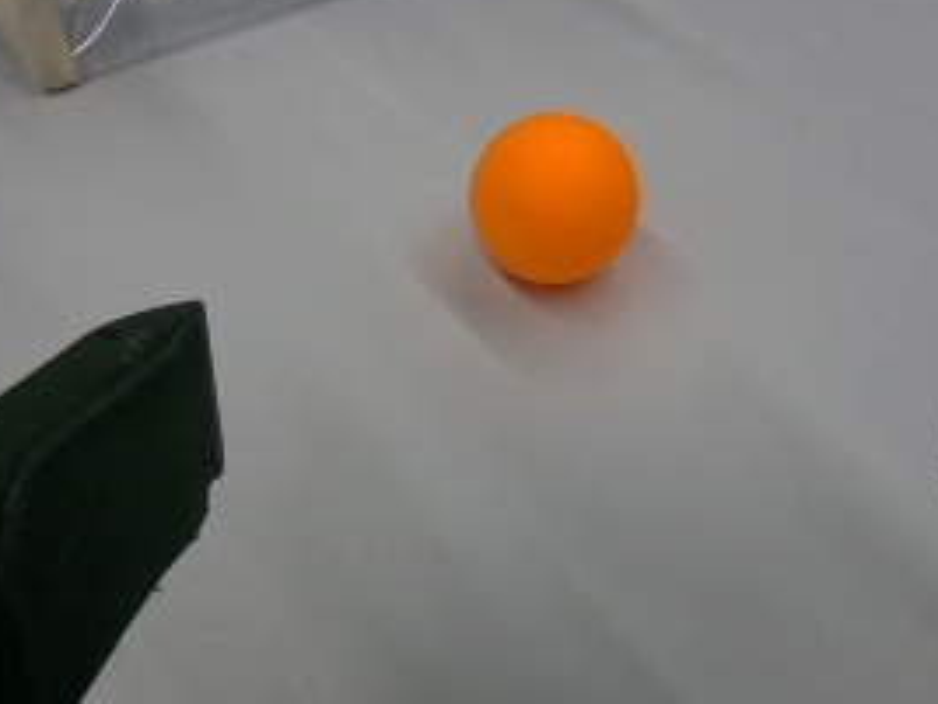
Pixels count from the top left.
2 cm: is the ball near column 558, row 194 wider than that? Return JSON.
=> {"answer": true}
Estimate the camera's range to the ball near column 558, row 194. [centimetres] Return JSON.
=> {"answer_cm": 16.4}
